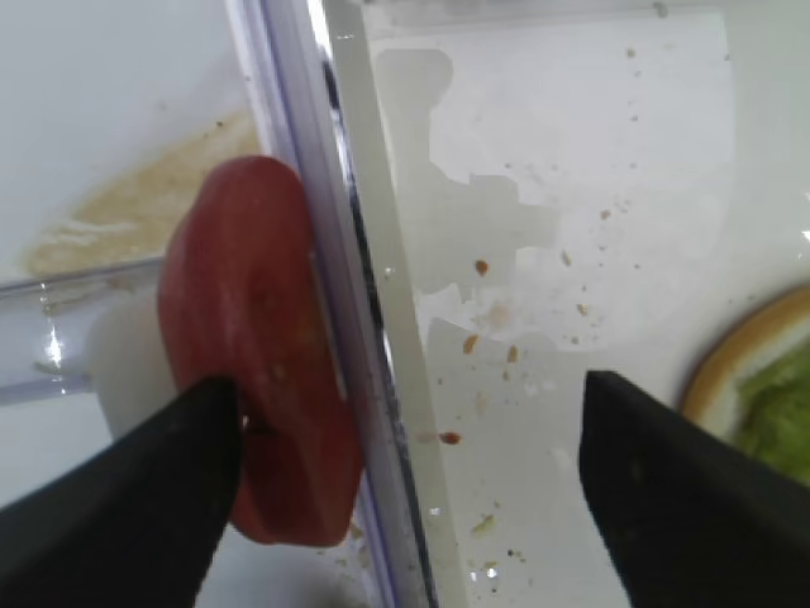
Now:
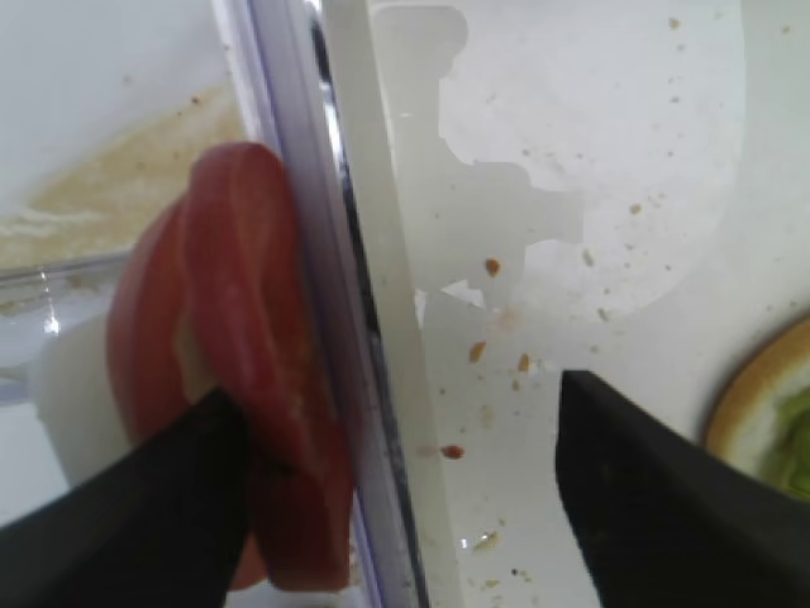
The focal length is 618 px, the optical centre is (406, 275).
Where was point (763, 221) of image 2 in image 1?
[719, 223]
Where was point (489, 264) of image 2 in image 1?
[478, 264]
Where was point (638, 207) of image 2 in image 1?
[607, 212]
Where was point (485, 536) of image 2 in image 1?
[482, 518]
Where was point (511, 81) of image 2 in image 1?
[494, 104]
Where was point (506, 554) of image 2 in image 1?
[502, 535]
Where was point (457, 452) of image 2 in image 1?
[454, 438]
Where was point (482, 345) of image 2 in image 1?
[475, 338]
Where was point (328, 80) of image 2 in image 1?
[336, 106]
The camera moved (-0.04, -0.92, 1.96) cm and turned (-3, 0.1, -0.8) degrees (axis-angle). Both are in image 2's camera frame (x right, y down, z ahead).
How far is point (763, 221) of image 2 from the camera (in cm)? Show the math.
Same point in image 1: (719, 223)
Lens distortion: small
Corrected for the turn = (719, 223) rotated by (3, -0.1, 0.8) degrees = (720, 195)
Shift in x = 720 - 763 = -43 px
Pixels from centre = 720 - 406 = 314 px
Depth = (focal length · move right - pixels from centre · move ahead) / shift = (618 · (-0.04) - 314 · 1.96) / (-43) = (-24.72 - 615.44) / (-43) = -640.16 / (-43) = 14.9 cm
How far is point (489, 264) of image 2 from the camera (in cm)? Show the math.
Same point in image 1: (478, 264)
Lens distortion: small
Corrected for the turn = (478, 264) rotated by (3, -0.1, 0.8) degrees = (477, 233)
Shift in y = 233 - 264 = -31 px
Pixels from centre = 233 - 275 = -42 px
Depth = (focal length · move down - pixels from centre · move ahead) / shift = (618 · (-0.92) - (-42) · 1.96) / (-31) = (-568.56 - (-82.32)) / (-31) = -486.24 / (-31) = 15.7 cm
